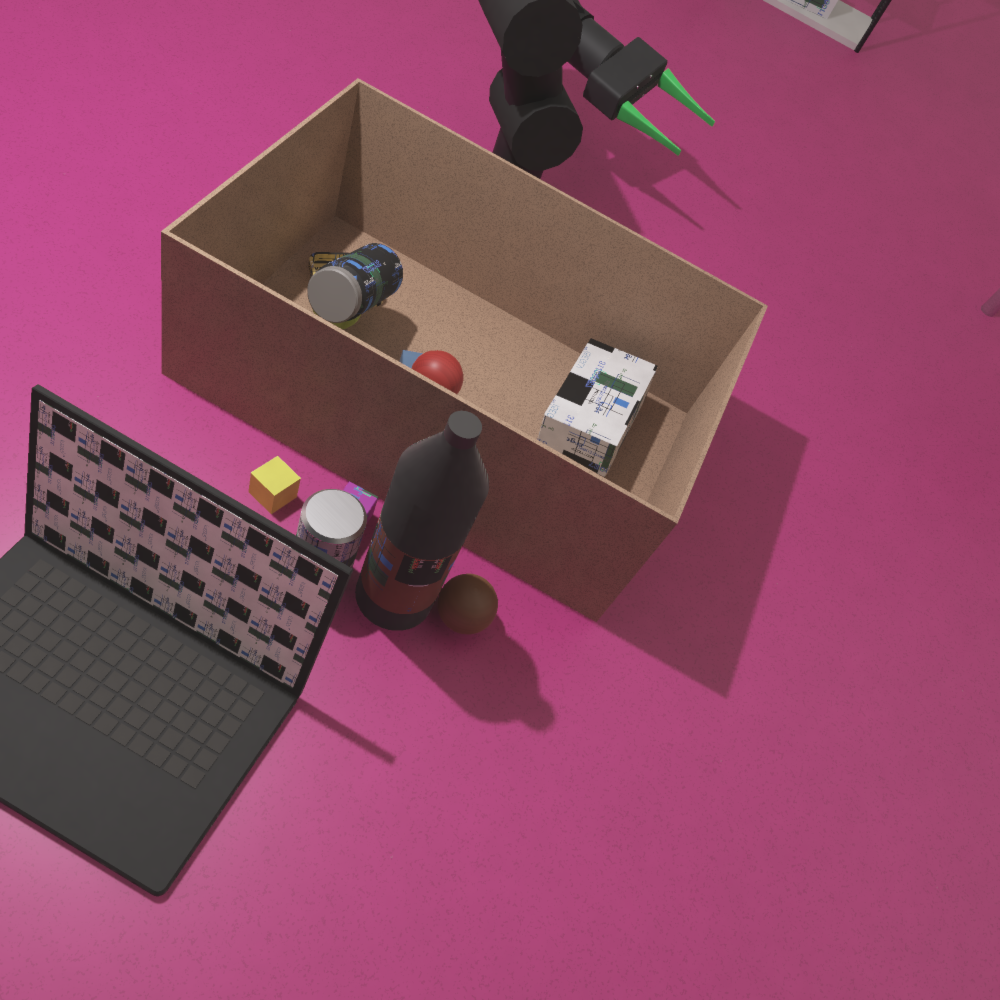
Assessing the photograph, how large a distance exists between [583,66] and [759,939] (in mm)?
1248

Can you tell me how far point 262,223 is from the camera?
3.732ft

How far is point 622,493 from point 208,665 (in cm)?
44.6

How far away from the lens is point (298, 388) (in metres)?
1.02

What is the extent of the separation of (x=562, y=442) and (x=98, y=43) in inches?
38.14

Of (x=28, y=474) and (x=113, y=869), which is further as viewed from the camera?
(x=28, y=474)

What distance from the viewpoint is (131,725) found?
0.86 meters

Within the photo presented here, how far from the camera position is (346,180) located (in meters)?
1.30

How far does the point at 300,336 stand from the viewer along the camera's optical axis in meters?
0.96

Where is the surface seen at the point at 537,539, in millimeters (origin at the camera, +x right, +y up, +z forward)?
(42, -44, 1030)

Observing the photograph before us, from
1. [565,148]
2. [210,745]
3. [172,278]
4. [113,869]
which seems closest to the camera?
[113,869]

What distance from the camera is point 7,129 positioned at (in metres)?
1.26

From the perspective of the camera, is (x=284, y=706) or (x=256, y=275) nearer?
(x=284, y=706)

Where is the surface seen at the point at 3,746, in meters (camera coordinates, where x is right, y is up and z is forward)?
(-0.442, -0.220, 0.822)

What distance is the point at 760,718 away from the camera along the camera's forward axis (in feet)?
3.55

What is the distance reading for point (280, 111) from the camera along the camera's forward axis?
1.46 m

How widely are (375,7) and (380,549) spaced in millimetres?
1252
